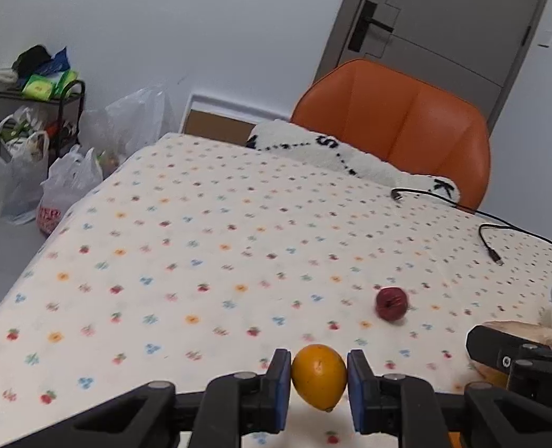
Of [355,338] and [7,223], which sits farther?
[7,223]

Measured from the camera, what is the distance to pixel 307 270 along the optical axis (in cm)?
29.6

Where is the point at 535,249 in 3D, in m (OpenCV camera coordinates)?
(0.401, 0.031, 0.516)

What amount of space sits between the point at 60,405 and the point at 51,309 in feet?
0.212

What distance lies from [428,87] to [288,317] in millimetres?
842

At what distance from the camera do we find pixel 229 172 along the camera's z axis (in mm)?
421

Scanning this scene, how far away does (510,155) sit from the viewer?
4.810ft

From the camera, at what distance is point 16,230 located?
1.327 m

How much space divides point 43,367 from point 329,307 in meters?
0.185

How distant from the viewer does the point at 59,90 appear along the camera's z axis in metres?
1.400

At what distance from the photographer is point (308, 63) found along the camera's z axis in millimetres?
1555

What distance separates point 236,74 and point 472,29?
3.447ft

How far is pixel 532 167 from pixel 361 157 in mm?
967

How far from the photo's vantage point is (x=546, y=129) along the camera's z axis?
1.261 meters

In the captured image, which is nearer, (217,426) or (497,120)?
(217,426)

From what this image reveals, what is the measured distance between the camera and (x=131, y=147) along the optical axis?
1.434 m

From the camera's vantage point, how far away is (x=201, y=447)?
0.066m

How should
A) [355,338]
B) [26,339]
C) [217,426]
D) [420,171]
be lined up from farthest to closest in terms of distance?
1. [420,171]
2. [355,338]
3. [26,339]
4. [217,426]

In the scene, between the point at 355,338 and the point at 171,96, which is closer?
the point at 355,338

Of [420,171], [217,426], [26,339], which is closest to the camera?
[217,426]

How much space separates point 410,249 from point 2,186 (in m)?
1.526

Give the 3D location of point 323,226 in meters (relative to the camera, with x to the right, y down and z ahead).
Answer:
(0.044, 0.003, 0.367)

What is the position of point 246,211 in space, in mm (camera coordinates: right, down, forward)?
(-27, -11, 352)
